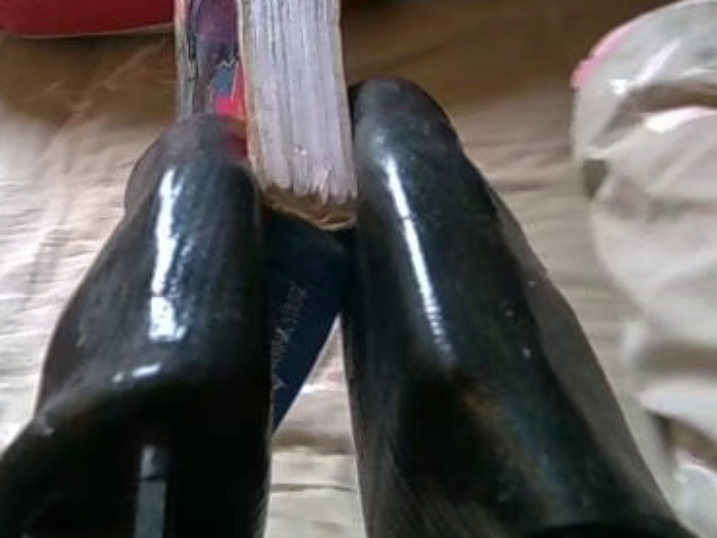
- depth to pixel (480, 92) (mm): 613
- estimated depth of pixel (712, 117) (mm): 429
- true distance pixel (636, 356) to pixel (675, 92) (mm): 148
